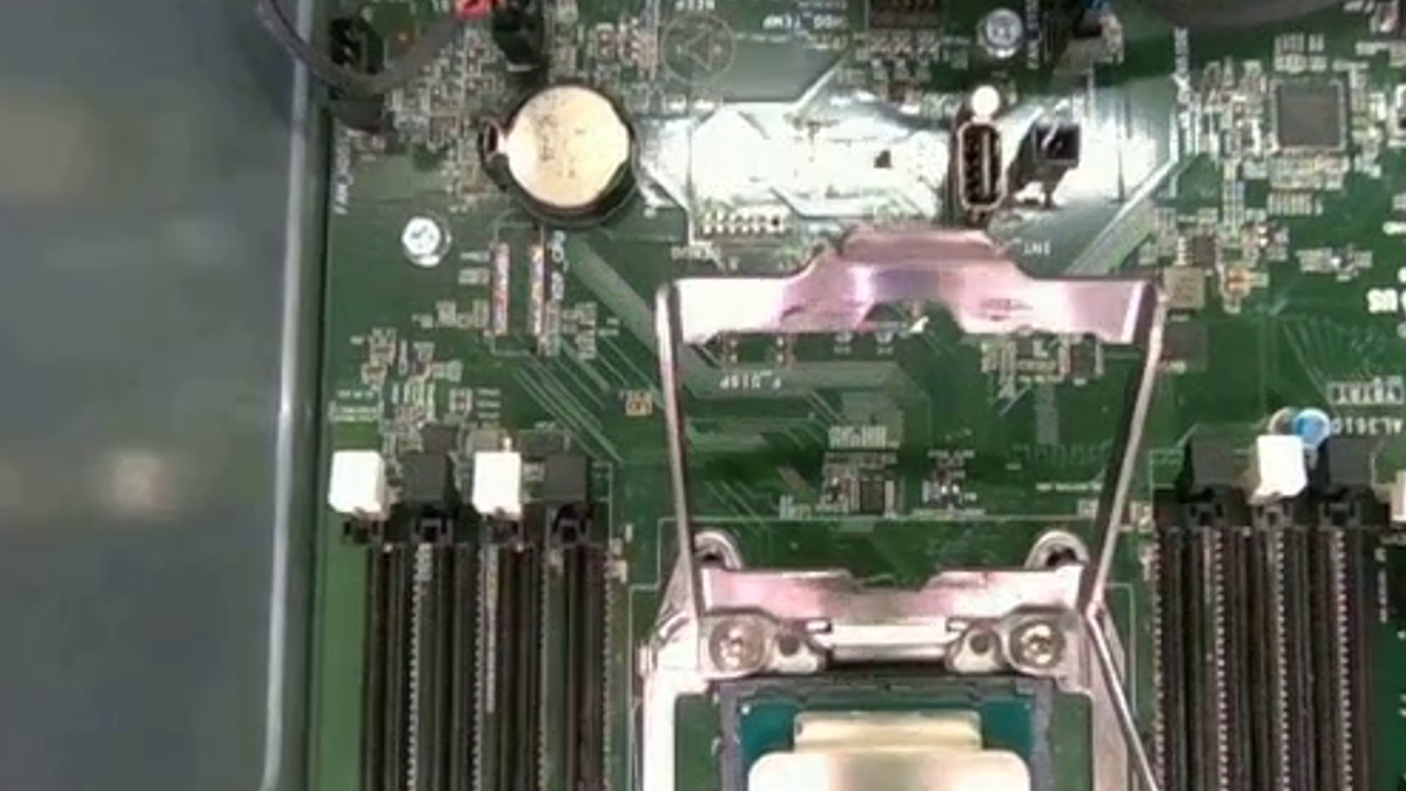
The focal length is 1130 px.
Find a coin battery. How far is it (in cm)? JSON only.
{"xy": [564, 155], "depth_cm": 18.0}
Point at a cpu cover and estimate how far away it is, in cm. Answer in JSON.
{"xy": [915, 288], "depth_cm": 12.9}
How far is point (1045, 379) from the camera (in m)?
0.184
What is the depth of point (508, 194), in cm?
18.5
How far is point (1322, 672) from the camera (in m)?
0.176
